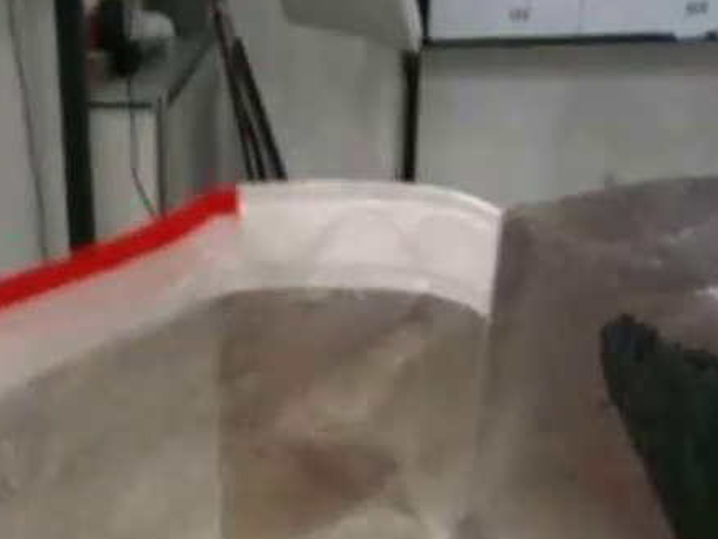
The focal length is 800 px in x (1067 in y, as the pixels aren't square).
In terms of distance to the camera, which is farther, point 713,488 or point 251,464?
point 251,464

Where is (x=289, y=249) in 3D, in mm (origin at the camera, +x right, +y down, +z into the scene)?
(-28, -5, 309)

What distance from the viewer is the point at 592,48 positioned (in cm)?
293.2

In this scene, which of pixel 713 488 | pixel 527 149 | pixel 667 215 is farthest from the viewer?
pixel 527 149

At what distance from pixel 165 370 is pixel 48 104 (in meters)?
1.20

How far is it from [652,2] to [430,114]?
0.72m

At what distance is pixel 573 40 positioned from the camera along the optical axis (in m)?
2.73

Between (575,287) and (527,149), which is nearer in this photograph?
(575,287)

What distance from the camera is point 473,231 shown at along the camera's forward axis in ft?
1.05

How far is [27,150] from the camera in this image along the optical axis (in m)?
1.28

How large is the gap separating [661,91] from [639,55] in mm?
125

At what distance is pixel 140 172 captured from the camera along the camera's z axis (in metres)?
1.82

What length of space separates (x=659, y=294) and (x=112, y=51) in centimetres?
178.7

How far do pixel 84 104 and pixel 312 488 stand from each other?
1.13m

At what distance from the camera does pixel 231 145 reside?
9.446 feet

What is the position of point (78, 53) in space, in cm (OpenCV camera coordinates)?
(-47.7, -27.6, 132.5)

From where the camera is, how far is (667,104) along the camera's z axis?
3.00 meters

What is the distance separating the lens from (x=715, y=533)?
0.360 ft

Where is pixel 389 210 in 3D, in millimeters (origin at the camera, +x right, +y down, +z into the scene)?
(10, -16, 314)

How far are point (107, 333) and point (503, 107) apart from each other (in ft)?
9.11

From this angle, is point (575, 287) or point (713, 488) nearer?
point (713, 488)

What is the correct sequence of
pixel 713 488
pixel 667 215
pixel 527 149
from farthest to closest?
pixel 527 149
pixel 667 215
pixel 713 488

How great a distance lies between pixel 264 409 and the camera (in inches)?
13.15
